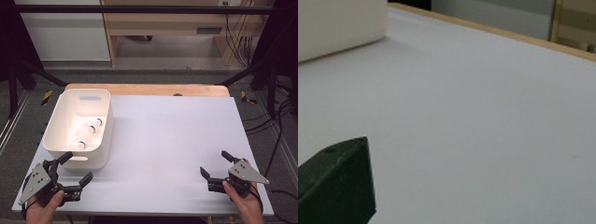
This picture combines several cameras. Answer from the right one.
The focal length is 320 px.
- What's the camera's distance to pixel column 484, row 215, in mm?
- The depth is 196 mm.
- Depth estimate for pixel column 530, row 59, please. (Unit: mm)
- Somewhere near 427 mm.
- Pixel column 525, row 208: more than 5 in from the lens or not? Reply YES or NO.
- YES
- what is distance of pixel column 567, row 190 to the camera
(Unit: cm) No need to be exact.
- Maybe 21 cm.
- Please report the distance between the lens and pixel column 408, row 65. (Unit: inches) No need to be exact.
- Depth: 16 in.
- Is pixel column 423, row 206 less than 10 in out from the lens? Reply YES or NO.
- YES
